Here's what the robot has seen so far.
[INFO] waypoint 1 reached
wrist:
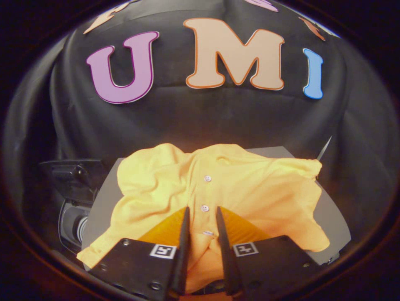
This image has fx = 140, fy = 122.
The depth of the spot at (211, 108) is forty-two centimetres.
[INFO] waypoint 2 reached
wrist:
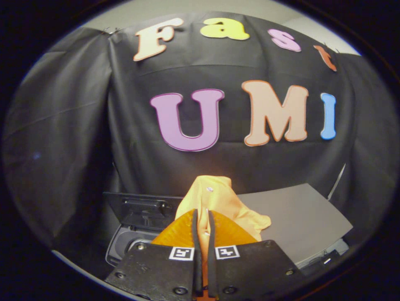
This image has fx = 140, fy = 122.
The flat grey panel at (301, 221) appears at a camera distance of twenty-one centimetres.
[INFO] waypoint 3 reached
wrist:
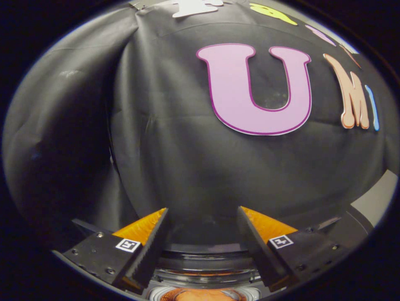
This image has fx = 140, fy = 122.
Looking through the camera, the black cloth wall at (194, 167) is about thirty-five centimetres away.
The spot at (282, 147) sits thirty centimetres from the camera.
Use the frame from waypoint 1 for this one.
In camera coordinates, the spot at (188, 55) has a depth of thirty centimetres.
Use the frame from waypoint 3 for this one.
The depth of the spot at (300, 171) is thirty-one centimetres.
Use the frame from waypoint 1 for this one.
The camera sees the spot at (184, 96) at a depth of forty centimetres.
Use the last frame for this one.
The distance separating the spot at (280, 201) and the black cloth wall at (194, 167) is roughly twenty-nine centimetres.
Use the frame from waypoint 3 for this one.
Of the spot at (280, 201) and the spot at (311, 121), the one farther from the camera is the spot at (280, 201).
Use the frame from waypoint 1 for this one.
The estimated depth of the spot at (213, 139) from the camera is fifty-one centimetres.
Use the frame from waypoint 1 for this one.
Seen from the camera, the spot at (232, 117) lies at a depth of forty-five centimetres.
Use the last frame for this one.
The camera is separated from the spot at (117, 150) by thirty-one centimetres.
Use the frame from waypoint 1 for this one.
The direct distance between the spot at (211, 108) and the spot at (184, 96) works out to ten centimetres.
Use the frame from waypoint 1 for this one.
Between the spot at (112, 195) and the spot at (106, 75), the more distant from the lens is the spot at (106, 75).
